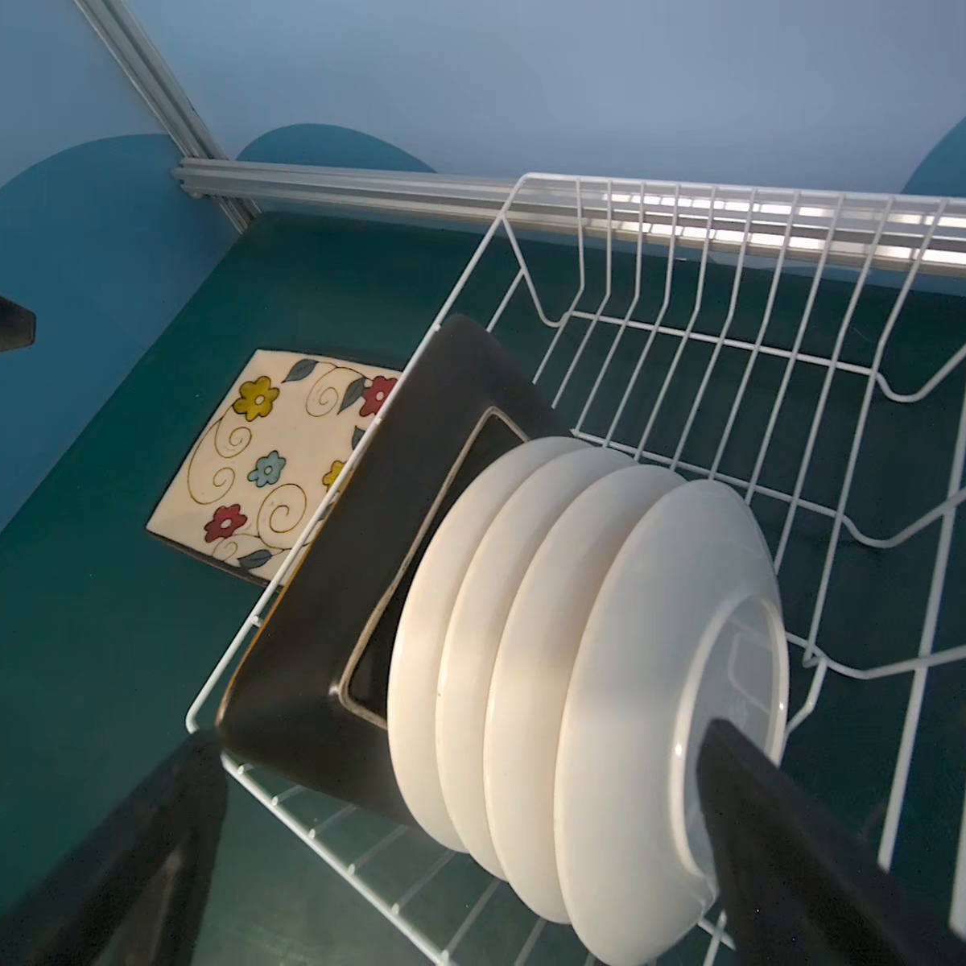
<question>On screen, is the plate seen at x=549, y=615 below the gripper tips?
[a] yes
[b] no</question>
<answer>[b] no</answer>
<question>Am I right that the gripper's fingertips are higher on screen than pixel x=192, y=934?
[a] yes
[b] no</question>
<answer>[a] yes</answer>
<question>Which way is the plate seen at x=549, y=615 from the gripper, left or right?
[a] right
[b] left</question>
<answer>[a] right</answer>
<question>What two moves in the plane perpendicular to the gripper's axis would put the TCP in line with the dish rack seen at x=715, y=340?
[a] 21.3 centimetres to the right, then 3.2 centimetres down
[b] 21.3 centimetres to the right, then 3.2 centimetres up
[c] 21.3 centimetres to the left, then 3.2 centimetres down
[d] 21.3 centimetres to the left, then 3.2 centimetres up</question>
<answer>[a] 21.3 centimetres to the right, then 3.2 centimetres down</answer>
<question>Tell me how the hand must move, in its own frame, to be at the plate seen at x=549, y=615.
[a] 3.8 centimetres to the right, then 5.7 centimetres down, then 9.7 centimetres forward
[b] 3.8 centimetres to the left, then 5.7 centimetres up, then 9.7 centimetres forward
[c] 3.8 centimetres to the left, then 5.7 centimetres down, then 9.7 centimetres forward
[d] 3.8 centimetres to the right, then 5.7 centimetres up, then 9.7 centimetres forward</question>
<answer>[a] 3.8 centimetres to the right, then 5.7 centimetres down, then 9.7 centimetres forward</answer>
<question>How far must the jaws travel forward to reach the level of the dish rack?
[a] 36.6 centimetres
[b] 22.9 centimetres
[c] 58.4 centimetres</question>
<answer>[a] 36.6 centimetres</answer>
